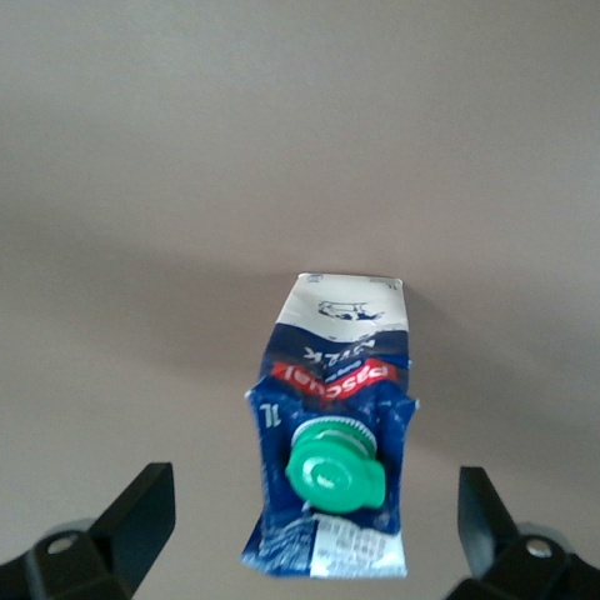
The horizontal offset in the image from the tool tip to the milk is 0.6 centimetres to the right.
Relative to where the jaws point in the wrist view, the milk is 1.8 centimetres up.
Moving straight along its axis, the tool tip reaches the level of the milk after 1.4 centimetres.
